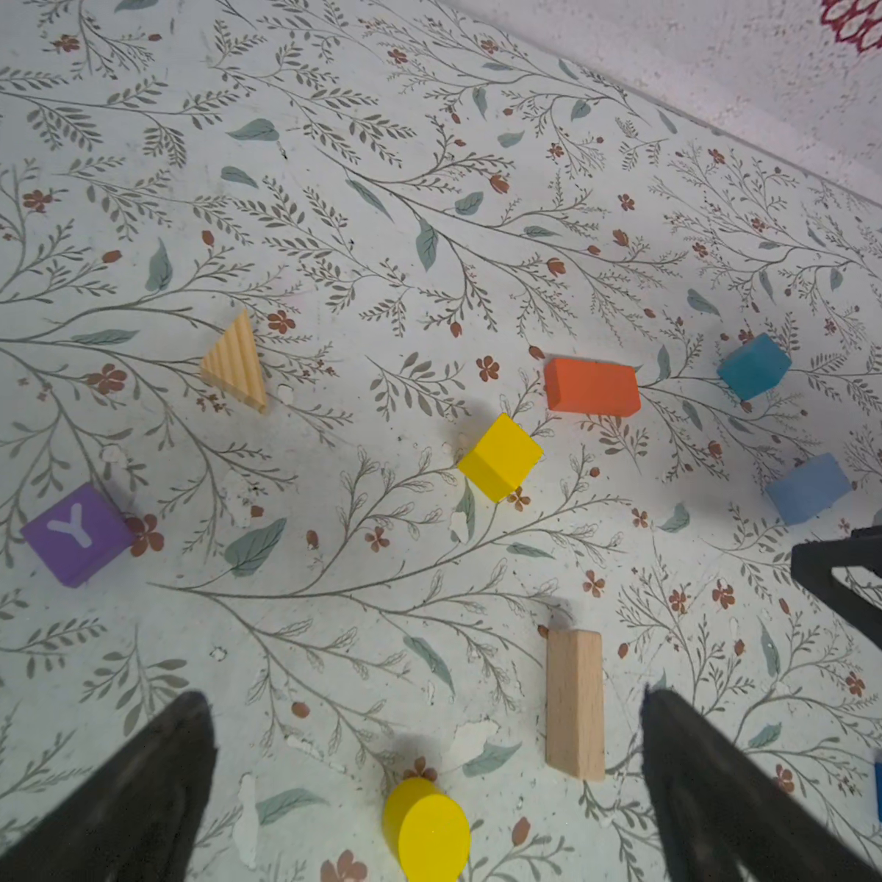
If they were exactly equal in size, which would fill less of the frame: the orange brick at x=588, y=387 or the yellow cylinder at x=426, y=825?
The orange brick
Excluding the object nearer the right edge of the view, which one remains, the orange brick at x=588, y=387 or the yellow cylinder at x=426, y=825?
The yellow cylinder
In a pixel editor, which arrow, right or left, would you hold to drag a marker placed on the yellow cube at x=505, y=454 over to the teal cube at x=755, y=369?
Right
Scanning this photo from bottom to top, which do you reach first, the yellow cylinder at x=426, y=825 or the yellow cube at x=505, y=454?
The yellow cylinder
Turn the picture upside down. Is the yellow cylinder at x=426, y=825 now to the right or left of the teal cube at x=755, y=369?
Right
